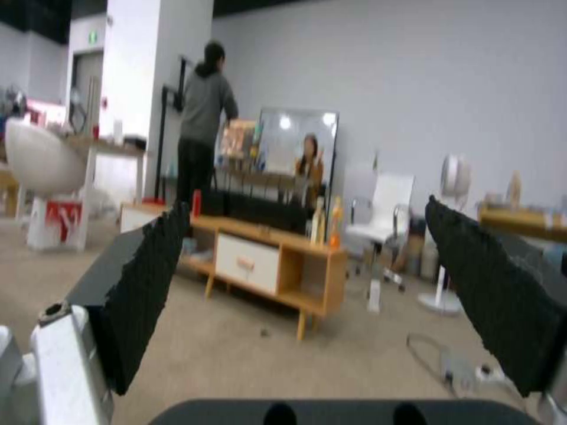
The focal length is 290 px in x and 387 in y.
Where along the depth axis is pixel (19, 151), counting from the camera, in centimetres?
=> It's about 227.4 centimetres away.
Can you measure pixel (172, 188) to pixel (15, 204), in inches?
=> Approximately 66.1 inches.
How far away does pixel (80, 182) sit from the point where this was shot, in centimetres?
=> The camera is 265.3 centimetres from pixel (80, 182).
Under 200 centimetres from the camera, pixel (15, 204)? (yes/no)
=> no
